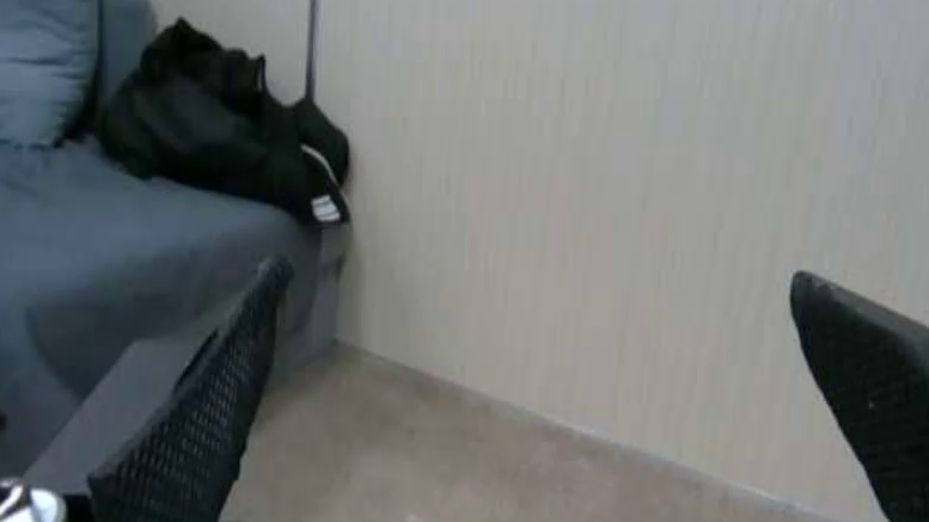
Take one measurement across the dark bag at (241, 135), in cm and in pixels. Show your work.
Real span ≈ 47.0 cm
Edges: (126, 81), (341, 183)
Apparent span = √((341 − 126)² + (183 − 81)²) = 238 px
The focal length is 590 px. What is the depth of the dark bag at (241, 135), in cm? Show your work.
Depth = focal length × real span / apparent span = 590 × 47.0 / 238 = 116.5 cm
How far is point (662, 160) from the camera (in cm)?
110.1
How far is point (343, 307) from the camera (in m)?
1.361
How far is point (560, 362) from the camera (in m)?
1.231
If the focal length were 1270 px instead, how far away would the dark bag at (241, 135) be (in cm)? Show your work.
Depth = focal length × real span / apparent span = 1270 × 47.0 / 238 = 250.8 cm
